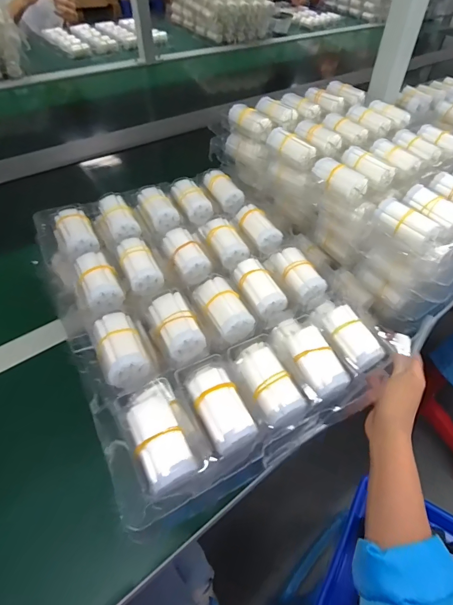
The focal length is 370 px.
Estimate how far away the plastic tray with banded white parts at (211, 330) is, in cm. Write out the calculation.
Edges: (110, 194), (209, 505)
True size: about 36.0 cm
Apparent size = sqrt((209 - 110)^2 + (505 - 194)^2) = 326 px
Depth = focal length * true size / apparent size = 370 * 36.0 / 326 = 40.9 cm
